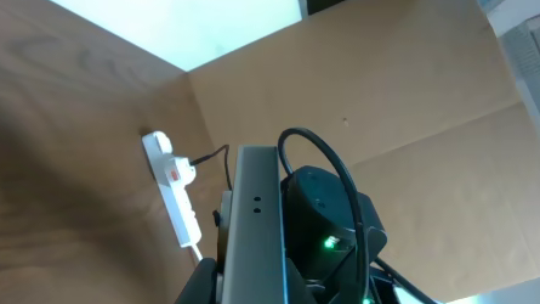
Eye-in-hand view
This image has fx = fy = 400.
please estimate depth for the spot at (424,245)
Close to 39.4 in.
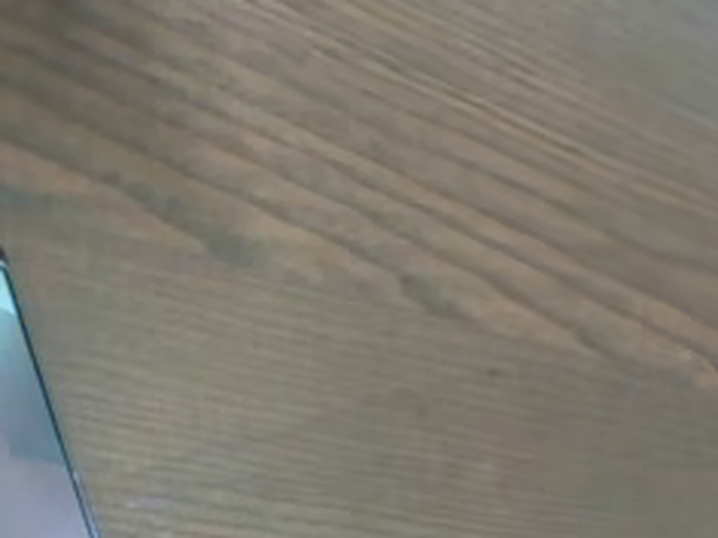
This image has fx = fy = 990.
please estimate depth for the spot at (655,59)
Close to 19.1 in.
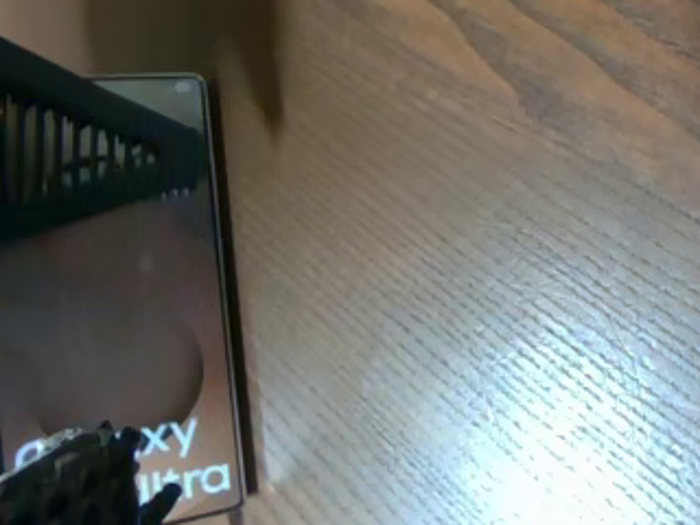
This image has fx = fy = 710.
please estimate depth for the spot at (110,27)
Close to 12.1 in.
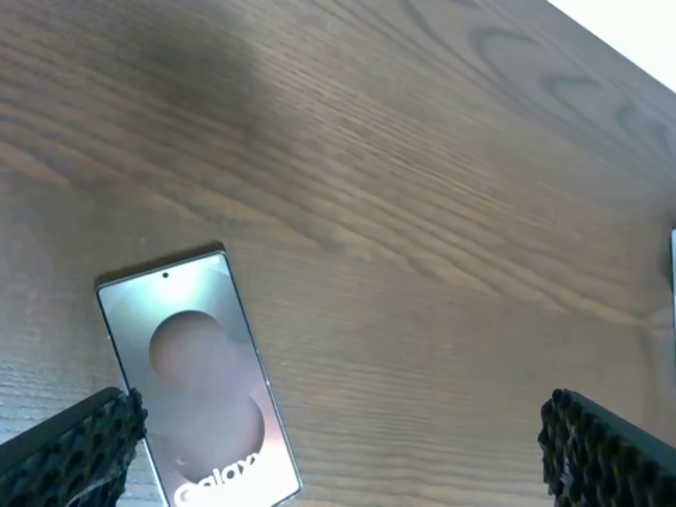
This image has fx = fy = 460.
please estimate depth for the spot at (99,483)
Close to 3.3 in.
